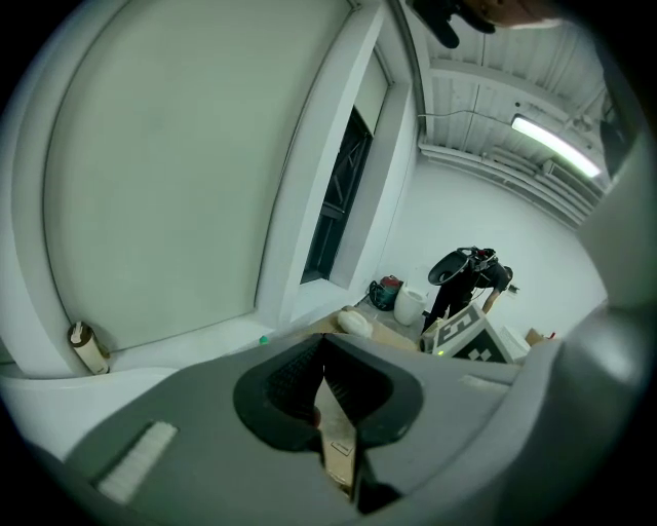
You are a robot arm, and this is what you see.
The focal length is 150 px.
Operator: Which is closest to the camera between pixel (318, 204) and pixel (201, 173)? Tell me briefly.
Robot: Pixel (201, 173), it seems.
Operator: I wonder if pixel (351, 314) is further away from the camera than pixel (188, 210). Return a boolean.
Robot: True
Operator: Which of pixel (324, 329) and pixel (368, 232) is the camera farther from? Tell me briefly.
Robot: It's pixel (368, 232).
Operator: How far is pixel (351, 179) from me, looking through this camera? A rough figure will do. Tell me briefly.
Robot: I'd estimate 129 cm.
Operator: How distant is pixel (368, 232) from pixel (188, 210)? A rough figure will do. Tell me briefly.
Robot: Somewhere around 123 cm.
